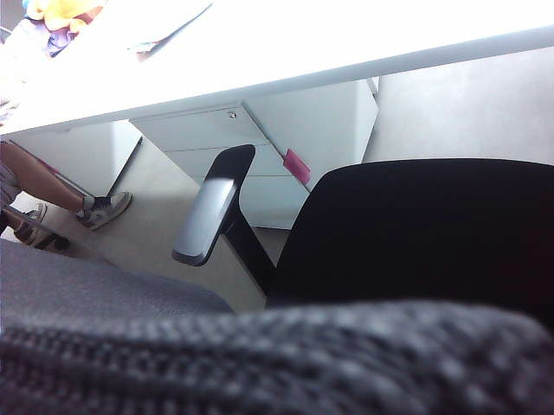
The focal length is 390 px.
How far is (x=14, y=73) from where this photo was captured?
133.9 cm

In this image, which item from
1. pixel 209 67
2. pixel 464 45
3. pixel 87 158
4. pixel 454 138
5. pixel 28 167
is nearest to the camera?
pixel 464 45

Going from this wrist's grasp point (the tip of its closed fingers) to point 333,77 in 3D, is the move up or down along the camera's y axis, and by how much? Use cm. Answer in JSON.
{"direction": "up", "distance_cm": 19.5}

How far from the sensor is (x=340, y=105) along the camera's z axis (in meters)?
1.25

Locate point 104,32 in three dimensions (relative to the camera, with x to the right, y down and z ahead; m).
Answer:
(-0.512, -0.502, 1.140)

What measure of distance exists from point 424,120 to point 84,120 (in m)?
1.08

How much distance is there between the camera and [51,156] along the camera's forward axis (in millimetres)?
2036

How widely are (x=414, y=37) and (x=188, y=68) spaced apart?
1.328 feet

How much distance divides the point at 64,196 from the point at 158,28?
1608 mm

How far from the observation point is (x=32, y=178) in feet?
6.48

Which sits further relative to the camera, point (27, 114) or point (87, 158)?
point (87, 158)

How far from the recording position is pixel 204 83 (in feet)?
2.04

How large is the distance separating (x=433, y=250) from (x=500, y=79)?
1.00 m

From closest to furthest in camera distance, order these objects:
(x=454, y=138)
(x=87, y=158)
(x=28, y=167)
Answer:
(x=454, y=138) < (x=28, y=167) < (x=87, y=158)

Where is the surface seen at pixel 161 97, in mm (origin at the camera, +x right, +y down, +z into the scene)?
(-206, -187, 676)

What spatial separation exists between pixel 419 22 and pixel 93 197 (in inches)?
84.90

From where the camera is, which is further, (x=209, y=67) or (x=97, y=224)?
(x=97, y=224)

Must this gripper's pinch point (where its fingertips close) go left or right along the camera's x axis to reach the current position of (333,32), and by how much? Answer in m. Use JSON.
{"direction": "right", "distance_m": 0.076}

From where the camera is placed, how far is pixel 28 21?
50.40 inches

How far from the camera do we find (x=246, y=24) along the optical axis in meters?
0.67

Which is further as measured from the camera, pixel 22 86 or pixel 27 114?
pixel 22 86

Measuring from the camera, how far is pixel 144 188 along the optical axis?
2.19 m

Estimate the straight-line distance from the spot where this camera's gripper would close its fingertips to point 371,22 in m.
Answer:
0.48

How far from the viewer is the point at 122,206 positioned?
2149 millimetres

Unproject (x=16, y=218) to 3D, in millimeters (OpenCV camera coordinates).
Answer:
(-1625, 73, 2424)

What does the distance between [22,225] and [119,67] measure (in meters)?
2.10

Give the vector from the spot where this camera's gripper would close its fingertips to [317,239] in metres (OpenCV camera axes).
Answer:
(0.073, 0.024, 0.619)
